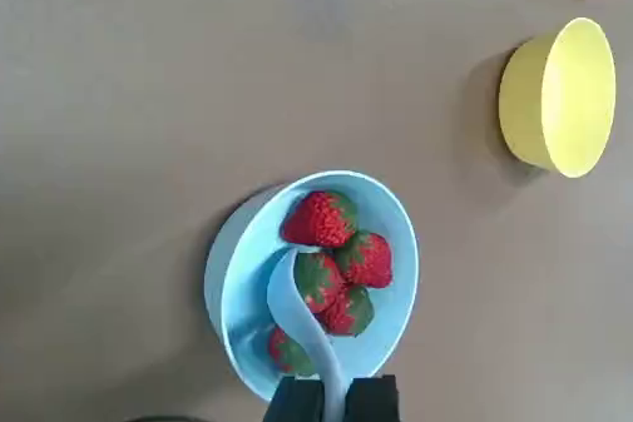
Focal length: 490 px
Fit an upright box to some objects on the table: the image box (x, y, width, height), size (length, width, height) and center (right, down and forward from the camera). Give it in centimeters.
- light blue bowl: [204, 170, 215, 231], [11.7, 11.0, 4.9], [-0.5, 3.4, 25.6] cm

